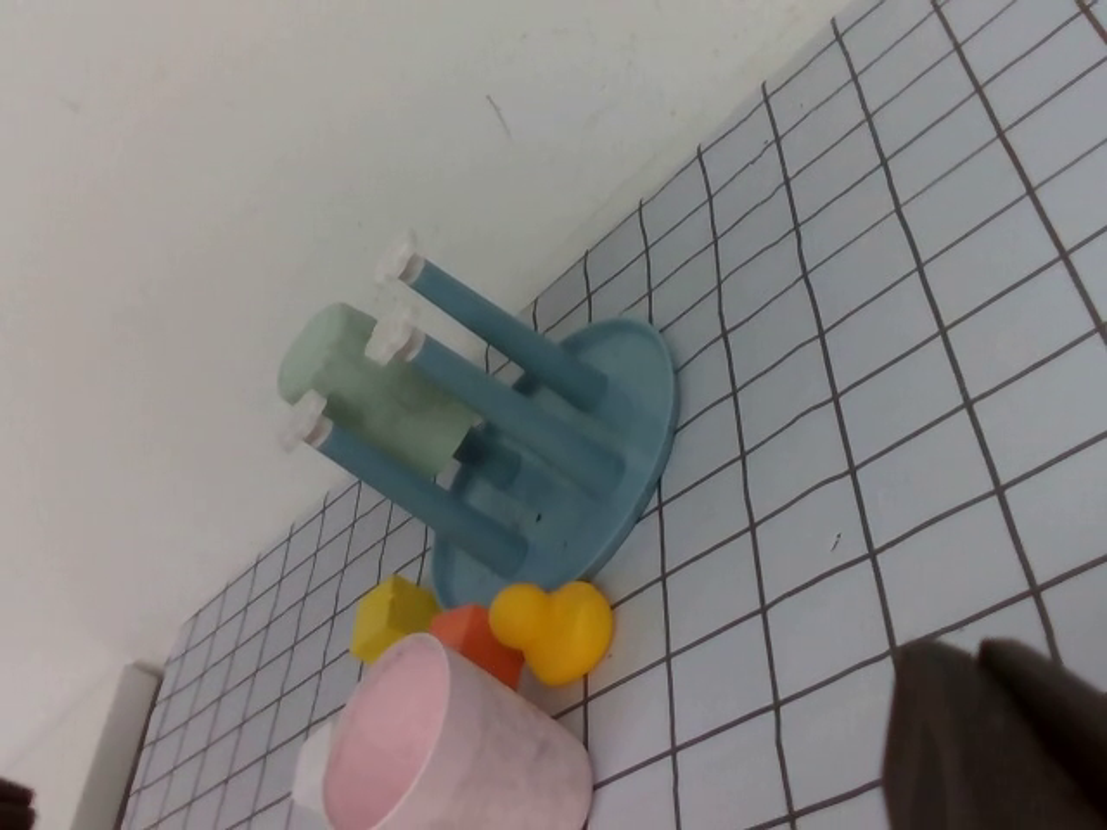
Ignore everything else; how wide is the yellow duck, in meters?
Probably around 0.047 metres.

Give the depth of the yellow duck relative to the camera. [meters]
Around 0.419 metres.

